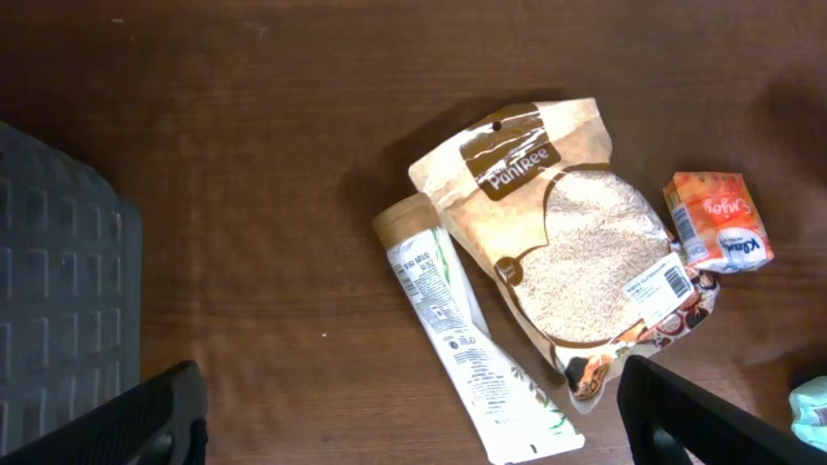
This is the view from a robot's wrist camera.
Query: Between the brown rice pouch and the image centre, which has the smaller pixel x-coordinate, the centre or the object?
Result: The centre.
Query: In a sideways sweep starting at the far left edge of the camera view, does the gripper line up with the white tube before or after its current spot?
Result: After.
Query: Measuring the brown rice pouch's sideways offset from the gripper along the camera's left-to-right axis, is it negative or positive?
Result: Positive.
Query: In standard image coordinates, is the x value of the small orange carton @ (716, 218) less than half the image width?
Result: No.
